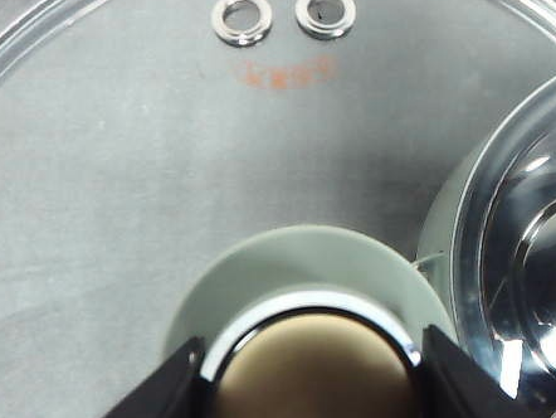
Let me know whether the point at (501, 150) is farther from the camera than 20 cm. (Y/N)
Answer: Y
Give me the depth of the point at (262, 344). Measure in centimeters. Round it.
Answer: 10 cm
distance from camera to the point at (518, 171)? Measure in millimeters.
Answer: 297 mm
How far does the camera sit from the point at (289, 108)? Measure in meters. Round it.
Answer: 0.45 m
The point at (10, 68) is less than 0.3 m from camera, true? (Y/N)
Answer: Y
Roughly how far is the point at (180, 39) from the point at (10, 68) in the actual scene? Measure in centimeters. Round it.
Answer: 33 cm
